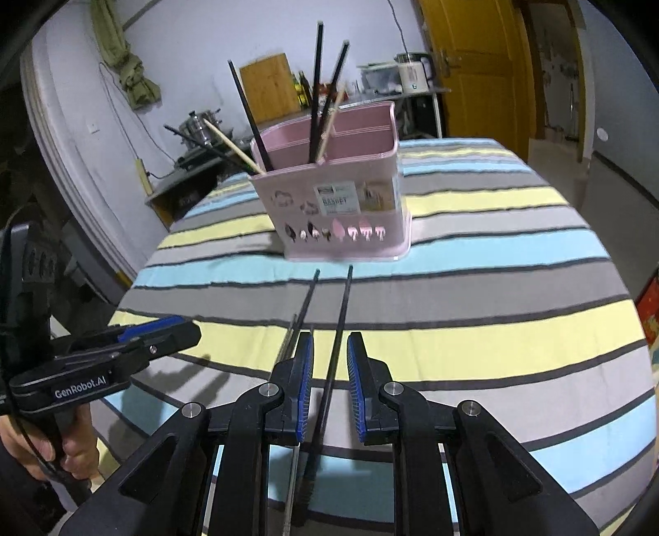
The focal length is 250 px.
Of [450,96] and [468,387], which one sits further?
[450,96]

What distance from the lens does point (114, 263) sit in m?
1.036

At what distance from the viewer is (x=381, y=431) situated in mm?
64

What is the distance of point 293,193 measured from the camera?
0.747ft

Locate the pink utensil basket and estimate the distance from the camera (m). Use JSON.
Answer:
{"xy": [333, 206], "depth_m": 0.227}

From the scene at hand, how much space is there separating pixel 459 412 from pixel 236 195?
54.5 centimetres

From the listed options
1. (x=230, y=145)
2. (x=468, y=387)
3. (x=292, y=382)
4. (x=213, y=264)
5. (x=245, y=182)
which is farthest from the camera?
(x=245, y=182)

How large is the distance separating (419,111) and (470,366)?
174.8 centimetres

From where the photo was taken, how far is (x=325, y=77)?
1252mm

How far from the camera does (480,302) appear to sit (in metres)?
0.183

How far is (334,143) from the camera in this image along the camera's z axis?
22.2 cm

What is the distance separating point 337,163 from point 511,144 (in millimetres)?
1991

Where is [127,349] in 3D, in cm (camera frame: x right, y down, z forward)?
(-11.5, 4.1, 10.7)

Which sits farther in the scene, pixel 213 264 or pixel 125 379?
pixel 213 264

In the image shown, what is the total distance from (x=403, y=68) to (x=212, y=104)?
3.924 ft

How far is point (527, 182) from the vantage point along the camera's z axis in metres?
0.266

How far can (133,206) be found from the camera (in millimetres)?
1050

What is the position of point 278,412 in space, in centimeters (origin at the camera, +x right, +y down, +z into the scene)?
(-1.5, 4.2, 7.0)
